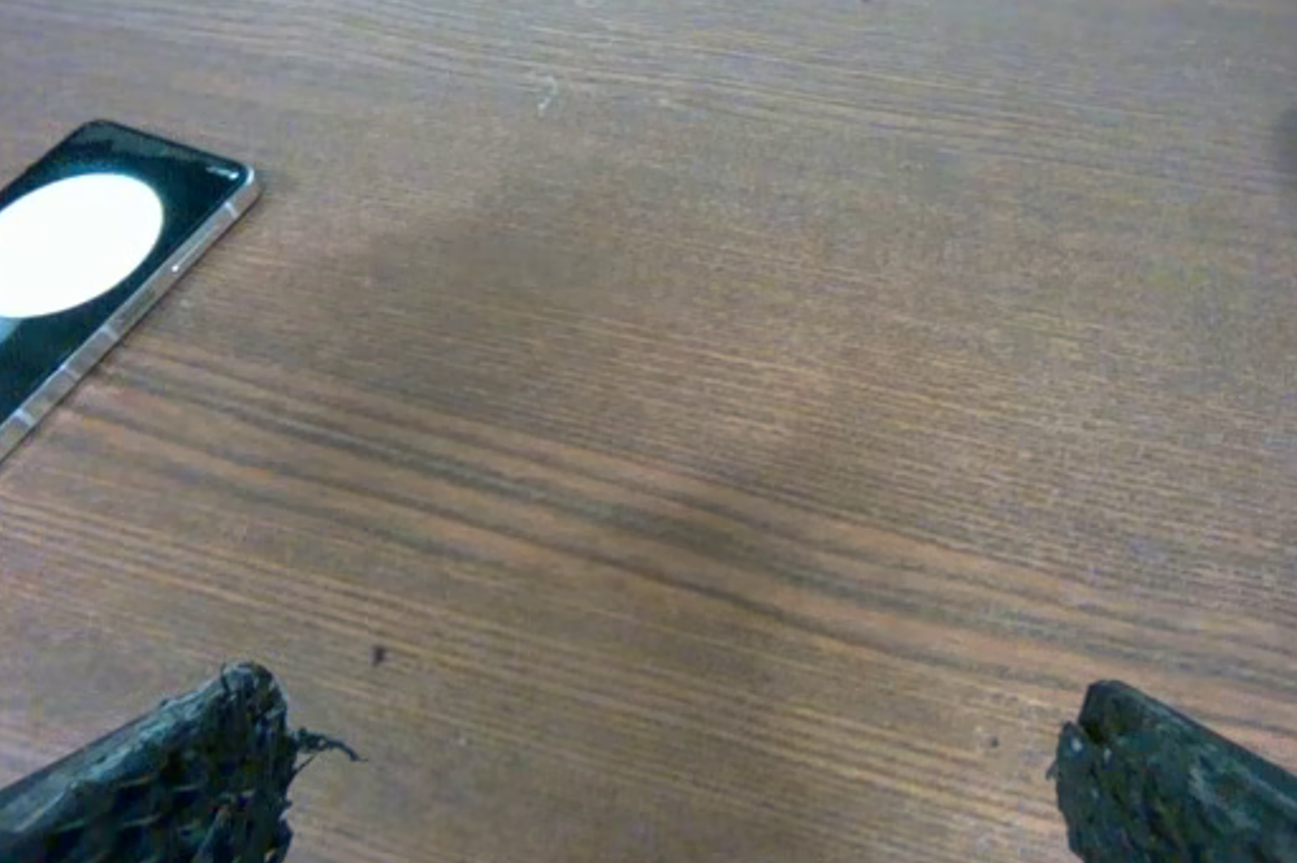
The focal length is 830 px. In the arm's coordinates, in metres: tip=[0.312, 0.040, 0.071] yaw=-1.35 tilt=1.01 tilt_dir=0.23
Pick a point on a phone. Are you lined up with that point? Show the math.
Phone: at (24, 293)
Spot straight below the gripper: (692, 816)
Offset right in the picture ≈ -0.195 m
Offset up in the picture ≈ 0.135 m
Picture right, in the arm's axes = (cos(yaw), sin(yaw)) = (cos(-1.35), sin(-1.35)) = (0.219, -0.976)
Picture up, in the arm's axes = (-sin(yaw), cos(yaw)) = (0.976, 0.219)
Move = offset right * picture right + offset up * picture up = -0.195 * (0.219, -0.976) + 0.135 * (0.976, 0.219) = (0.089, 0.220) m
Goal = tip + move = (0.312, 0.040) + (0.089, 0.220) = (0.401, 0.260) m
Length of the move = sqrt(0.089^2 + 0.220^2) = 0.237 m
Lined up (within 0.02 m)? 0.237 >= 0.02, so no
